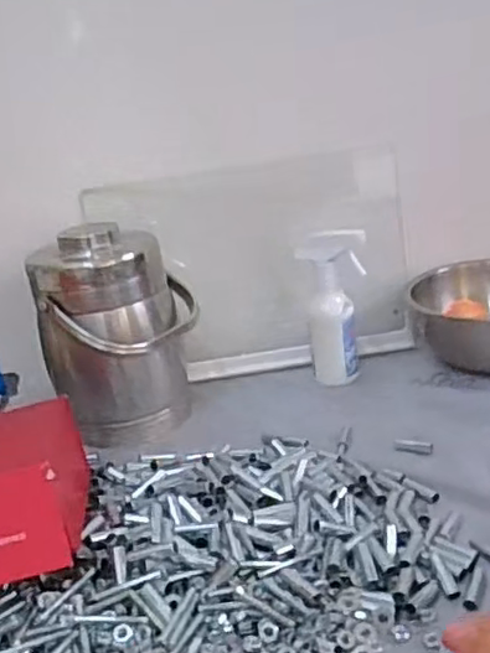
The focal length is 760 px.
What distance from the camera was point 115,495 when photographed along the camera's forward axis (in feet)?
2.365

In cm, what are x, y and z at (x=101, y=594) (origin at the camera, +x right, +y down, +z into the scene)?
(-10.9, 20.3, 56.7)

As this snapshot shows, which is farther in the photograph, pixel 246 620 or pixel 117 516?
pixel 117 516

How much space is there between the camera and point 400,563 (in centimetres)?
57.4

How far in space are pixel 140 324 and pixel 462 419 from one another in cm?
37.7

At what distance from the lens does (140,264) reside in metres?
0.866

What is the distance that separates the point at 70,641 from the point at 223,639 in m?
0.113

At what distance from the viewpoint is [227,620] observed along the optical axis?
539mm

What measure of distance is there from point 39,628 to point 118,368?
36.4 cm

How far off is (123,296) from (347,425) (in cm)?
29.0

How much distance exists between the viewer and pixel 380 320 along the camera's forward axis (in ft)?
3.537

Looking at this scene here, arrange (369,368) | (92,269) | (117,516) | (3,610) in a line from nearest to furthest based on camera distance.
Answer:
1. (3,610)
2. (117,516)
3. (92,269)
4. (369,368)

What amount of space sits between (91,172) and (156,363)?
293 mm

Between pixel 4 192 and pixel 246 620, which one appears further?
pixel 4 192

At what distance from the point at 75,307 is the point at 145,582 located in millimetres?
379

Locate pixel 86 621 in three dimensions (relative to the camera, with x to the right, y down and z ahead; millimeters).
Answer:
(-117, 218, 550)

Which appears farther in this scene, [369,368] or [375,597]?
[369,368]

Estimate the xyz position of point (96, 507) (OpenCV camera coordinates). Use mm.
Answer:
(-139, 169, 703)

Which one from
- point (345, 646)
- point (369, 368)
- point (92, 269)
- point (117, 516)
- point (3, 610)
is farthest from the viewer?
point (369, 368)

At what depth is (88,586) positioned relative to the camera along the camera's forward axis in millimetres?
579

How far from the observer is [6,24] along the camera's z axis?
0.944m

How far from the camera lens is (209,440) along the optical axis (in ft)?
2.795

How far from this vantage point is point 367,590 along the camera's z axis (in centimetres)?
56.1
